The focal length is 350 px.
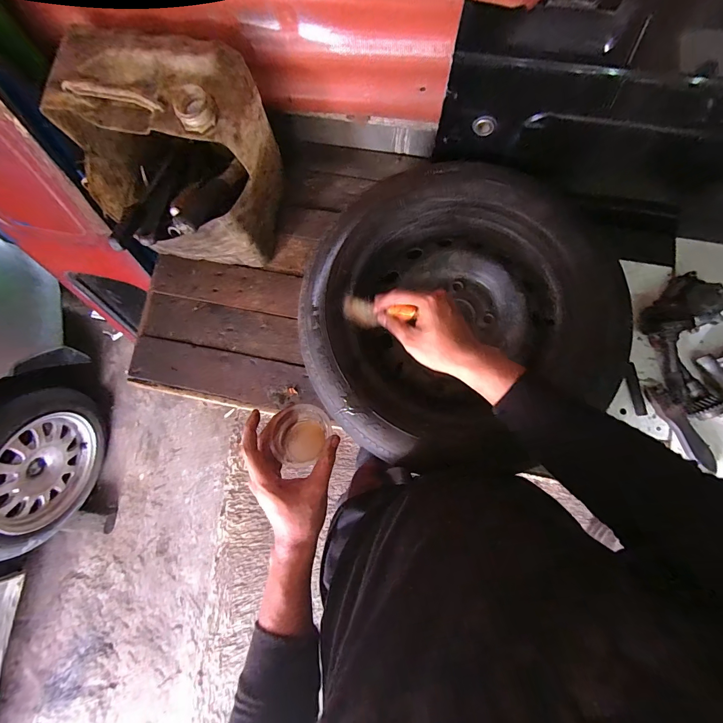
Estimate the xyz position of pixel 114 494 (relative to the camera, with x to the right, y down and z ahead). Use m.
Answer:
(-1.015, 0.546, 1.459)

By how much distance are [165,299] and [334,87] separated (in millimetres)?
538

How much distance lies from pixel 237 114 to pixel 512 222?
1.542 ft

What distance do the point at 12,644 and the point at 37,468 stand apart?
699 mm

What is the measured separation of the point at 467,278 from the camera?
634 millimetres

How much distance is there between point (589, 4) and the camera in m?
0.397

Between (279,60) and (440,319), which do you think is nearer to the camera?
(440,319)

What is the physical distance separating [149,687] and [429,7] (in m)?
2.080

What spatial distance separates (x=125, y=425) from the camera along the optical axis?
4.852 ft

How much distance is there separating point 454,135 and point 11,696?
2.288m

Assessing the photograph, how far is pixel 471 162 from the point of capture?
2.013ft

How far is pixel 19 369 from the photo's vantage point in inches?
42.73

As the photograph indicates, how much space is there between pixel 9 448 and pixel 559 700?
4.790 ft

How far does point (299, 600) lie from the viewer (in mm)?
372

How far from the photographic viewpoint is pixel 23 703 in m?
1.314

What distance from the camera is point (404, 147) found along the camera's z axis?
0.798 m

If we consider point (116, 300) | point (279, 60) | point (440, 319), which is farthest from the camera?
point (116, 300)

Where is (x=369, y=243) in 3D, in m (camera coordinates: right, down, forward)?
(0.013, -0.197, 0.595)

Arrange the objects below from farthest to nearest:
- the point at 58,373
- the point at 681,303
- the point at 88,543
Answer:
1. the point at 88,543
2. the point at 58,373
3. the point at 681,303

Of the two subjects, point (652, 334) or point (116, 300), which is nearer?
point (652, 334)

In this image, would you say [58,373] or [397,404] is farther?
[58,373]

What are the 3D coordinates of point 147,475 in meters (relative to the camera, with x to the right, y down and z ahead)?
(-0.872, 0.463, 1.442)

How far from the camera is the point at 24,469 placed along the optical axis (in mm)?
1127
